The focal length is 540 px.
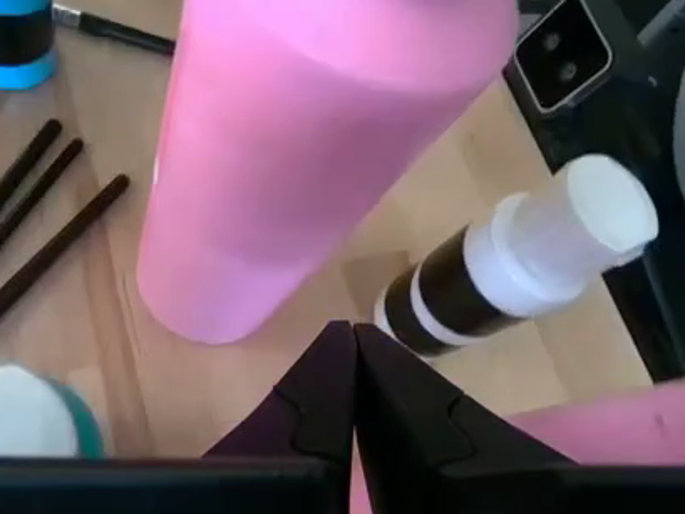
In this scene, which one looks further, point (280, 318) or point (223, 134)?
point (280, 318)

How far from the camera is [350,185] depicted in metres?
0.102

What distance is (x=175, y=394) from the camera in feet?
0.567

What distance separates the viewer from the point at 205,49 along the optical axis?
85 mm

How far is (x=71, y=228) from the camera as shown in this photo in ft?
0.582

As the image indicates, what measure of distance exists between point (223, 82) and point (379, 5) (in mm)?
27

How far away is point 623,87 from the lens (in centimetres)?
25.8

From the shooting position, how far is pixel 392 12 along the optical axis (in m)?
0.074

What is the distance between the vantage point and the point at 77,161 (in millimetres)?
190

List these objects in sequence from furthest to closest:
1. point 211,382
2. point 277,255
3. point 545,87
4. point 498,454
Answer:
point 545,87 > point 211,382 > point 277,255 > point 498,454

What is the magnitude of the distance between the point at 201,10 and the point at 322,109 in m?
0.024

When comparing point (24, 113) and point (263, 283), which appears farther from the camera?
point (24, 113)

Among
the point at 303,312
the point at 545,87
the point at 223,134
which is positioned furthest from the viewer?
the point at 545,87

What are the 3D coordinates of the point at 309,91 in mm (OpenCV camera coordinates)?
(-5, -24, 78)

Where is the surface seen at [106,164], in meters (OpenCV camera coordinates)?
(-0.087, -0.034, 0.194)

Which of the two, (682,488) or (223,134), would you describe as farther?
(223,134)

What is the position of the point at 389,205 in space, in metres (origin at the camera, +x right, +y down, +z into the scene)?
(0.020, -0.023, 0.239)

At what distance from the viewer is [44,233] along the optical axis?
0.578 feet

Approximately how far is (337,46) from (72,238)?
139 millimetres

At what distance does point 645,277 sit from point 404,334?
150 mm

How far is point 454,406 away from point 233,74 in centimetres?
5.8

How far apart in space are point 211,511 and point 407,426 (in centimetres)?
3.7

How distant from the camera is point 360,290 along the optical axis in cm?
21.6
